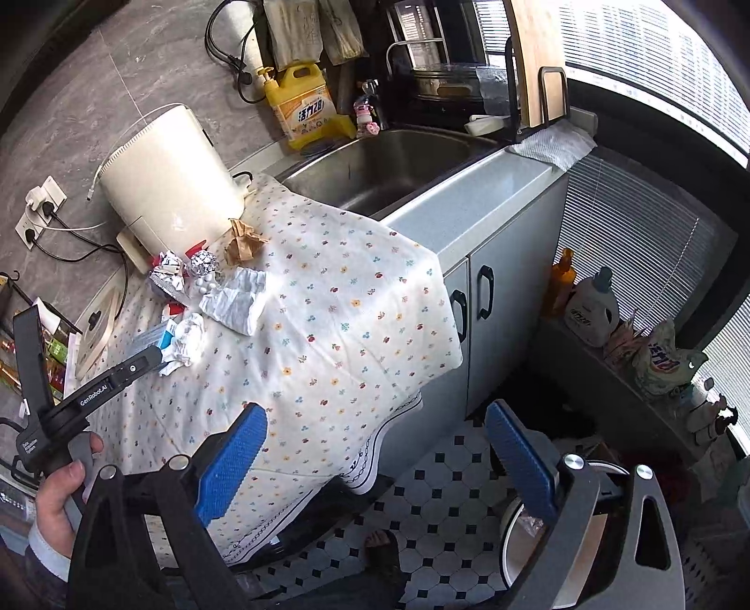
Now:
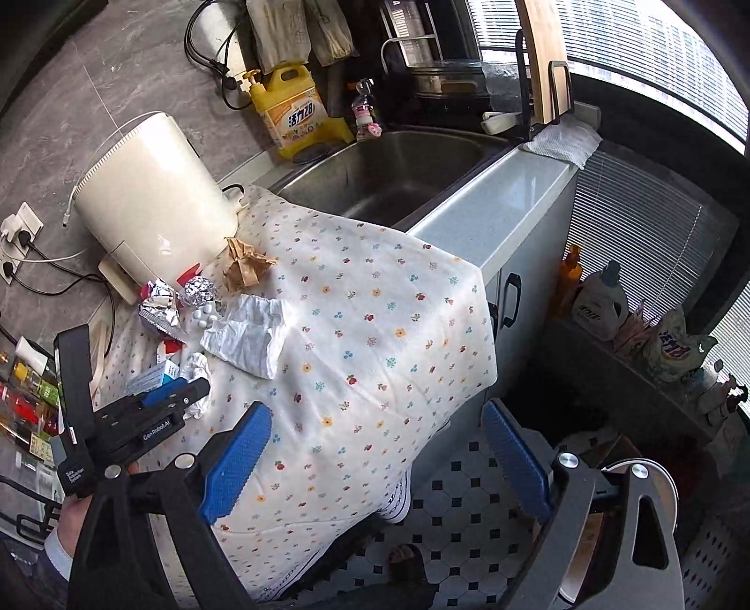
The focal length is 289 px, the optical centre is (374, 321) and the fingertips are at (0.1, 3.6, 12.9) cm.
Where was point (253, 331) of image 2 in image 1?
[241, 297]
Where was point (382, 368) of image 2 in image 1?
[337, 331]
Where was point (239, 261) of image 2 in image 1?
[238, 238]
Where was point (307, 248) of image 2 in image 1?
[295, 231]
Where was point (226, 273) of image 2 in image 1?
[227, 249]
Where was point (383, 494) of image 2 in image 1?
[343, 457]
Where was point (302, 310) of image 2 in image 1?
[282, 282]
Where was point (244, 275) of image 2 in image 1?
[241, 250]
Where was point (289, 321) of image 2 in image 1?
[271, 289]
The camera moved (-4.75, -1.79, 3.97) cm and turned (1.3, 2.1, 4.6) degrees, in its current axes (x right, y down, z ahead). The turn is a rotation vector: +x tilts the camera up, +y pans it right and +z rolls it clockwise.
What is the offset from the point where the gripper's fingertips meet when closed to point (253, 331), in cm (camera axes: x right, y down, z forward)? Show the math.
In image 1: (241, 297)
Lens distortion: too large to triangulate
Estimated depth ≈ 26.0 cm
Right of the camera ≈ -11.7 cm
Down from the camera ≈ 1.0 cm
Offset = (right, down, depth) − fingertips = (-11.7, 1.0, 26.0) − (0.1, 3.6, 12.9) = (-11.8, -2.6, 13.1) cm
Between the fingers? no
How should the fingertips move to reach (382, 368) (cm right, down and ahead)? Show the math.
In image 1: (337, 331)
Lens distortion: small
With the camera's turn undone = (337, 331) rotated by (-1.3, -2.1, -4.6) degrees = (327, 341)
Shift in x = 327 − 382 = -55 px
Pixels from centre = 327 − 374 = -47 px
Depth = (focal length × move right − pixels from centre × move ahead) / shift = (289 × (-4.75) − (-47) × 3.97) / (-55) = (-1372.75 − (-186.59)) / (-55) = -1186.16 / (-55) = 21.6 cm
Right of the camera = (x − centre x) × depth / focal length = (382 − 374) × 21.6 / 289 = 0.6 cm
Down from the camera = (y − centre y) × depth / focal length = (368 − 321) × 21.6 / 289 = 3.5 cm
Offset = (right, down, depth) − fingertips = (0.6, 3.5, 21.6) − (0.1, 3.6, 12.9) = (0.5, -0.1, 8.7) cm
Between the fingers? no
